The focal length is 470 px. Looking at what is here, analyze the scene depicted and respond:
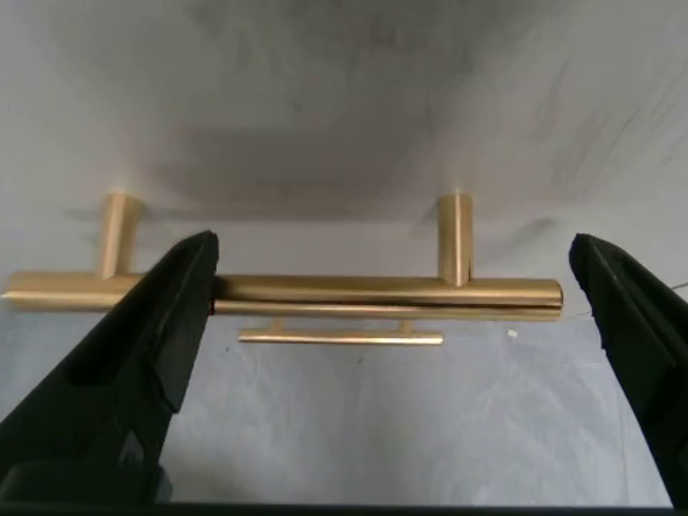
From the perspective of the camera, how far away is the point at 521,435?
18.91 inches

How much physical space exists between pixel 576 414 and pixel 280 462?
31.3cm

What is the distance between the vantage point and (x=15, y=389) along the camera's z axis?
20.32 inches

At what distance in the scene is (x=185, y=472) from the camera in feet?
1.61

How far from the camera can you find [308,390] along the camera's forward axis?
1.647 ft

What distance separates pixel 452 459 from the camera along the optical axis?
1.571ft

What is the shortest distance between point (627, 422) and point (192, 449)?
0.45 m

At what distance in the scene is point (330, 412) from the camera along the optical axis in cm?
49.6

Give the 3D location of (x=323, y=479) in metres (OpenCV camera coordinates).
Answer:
(-0.021, 0.227, 0.483)

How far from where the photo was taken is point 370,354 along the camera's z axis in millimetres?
506

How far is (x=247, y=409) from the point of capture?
501 millimetres

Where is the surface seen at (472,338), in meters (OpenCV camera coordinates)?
(0.139, 0.088, 0.504)

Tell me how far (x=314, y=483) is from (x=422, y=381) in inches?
5.96

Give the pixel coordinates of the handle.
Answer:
[336, 295]

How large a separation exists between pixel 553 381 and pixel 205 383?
371mm
